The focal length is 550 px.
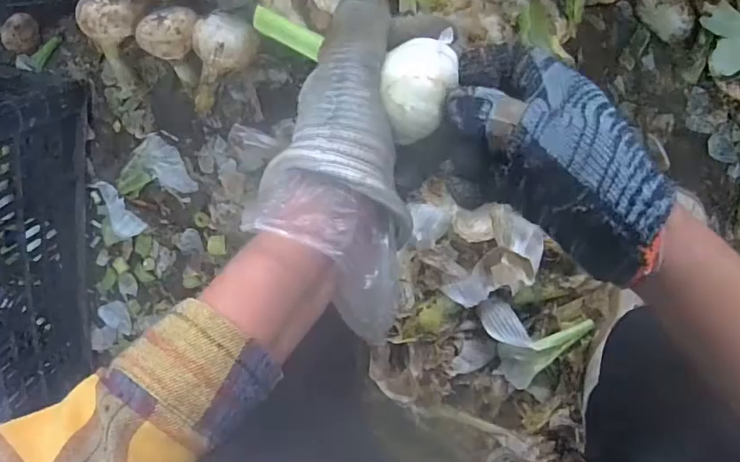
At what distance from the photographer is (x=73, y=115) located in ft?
1.677

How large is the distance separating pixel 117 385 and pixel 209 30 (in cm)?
29.6

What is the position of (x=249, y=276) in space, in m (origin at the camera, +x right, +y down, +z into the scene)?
(-0.054, 0.020, 0.243)

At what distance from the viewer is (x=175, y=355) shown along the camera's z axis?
0.744ft

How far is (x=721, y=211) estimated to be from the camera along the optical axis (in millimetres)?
427

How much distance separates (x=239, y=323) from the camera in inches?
9.40

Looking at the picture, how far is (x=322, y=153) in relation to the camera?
239 mm

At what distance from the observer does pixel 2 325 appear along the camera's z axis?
1.584 ft

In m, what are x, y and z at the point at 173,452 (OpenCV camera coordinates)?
(-0.087, 0.099, 0.219)

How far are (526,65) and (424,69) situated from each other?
0.053m

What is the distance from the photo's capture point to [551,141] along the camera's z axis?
0.693 ft

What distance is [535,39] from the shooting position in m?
0.371

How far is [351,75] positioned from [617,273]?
146 millimetres

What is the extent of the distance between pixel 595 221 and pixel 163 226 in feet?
1.553

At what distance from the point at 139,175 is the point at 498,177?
41.1 cm

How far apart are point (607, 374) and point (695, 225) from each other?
19.8cm

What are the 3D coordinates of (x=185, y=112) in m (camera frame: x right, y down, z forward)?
(-0.174, -0.120, 0.503)

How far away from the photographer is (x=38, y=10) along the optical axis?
0.475 meters
